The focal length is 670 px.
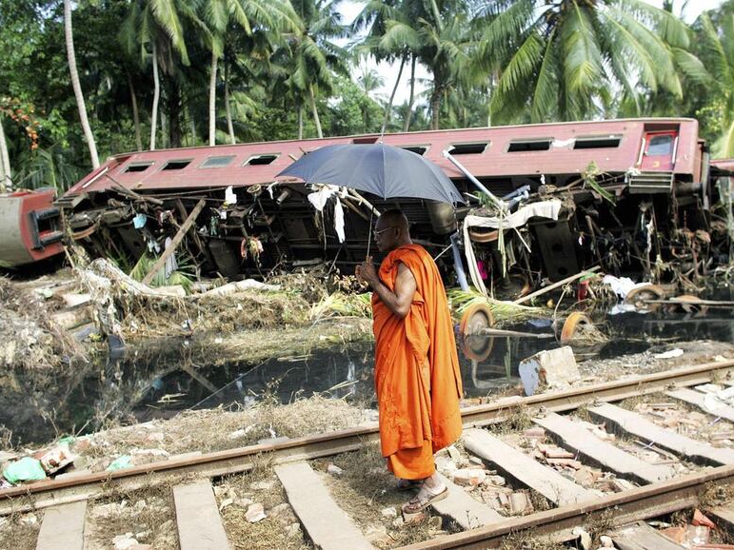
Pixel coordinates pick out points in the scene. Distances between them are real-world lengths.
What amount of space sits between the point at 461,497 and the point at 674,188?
8664 mm

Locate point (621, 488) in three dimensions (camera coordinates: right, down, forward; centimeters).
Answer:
(149, 125, 393)

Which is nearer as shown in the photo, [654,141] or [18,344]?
[18,344]

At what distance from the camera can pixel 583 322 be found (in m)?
9.20

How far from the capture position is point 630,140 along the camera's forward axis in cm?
1124

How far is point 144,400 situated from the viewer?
720cm

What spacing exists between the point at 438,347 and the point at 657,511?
1.45 metres

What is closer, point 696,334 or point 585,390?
point 585,390

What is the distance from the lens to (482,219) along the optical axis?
35.6 ft

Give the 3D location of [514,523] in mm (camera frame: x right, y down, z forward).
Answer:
(728, 1229, 3316)

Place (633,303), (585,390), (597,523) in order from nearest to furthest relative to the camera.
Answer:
(597,523), (585,390), (633,303)

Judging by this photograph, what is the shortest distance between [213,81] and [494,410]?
23336 millimetres

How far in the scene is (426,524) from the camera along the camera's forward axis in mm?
3580

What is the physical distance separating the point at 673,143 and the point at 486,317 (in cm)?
454

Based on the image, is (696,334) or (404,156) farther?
(696,334)

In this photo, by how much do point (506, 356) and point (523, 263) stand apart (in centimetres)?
385

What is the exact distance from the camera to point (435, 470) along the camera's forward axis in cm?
378

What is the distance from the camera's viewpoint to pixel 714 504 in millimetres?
3640

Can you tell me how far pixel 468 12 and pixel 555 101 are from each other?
13.5 meters

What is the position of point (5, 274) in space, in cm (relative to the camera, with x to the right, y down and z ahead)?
(-781, -1, 1445)

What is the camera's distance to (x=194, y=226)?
13.2m

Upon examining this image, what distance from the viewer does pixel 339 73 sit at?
36180 millimetres

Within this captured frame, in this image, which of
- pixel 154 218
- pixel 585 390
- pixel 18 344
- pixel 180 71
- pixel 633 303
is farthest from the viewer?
pixel 180 71
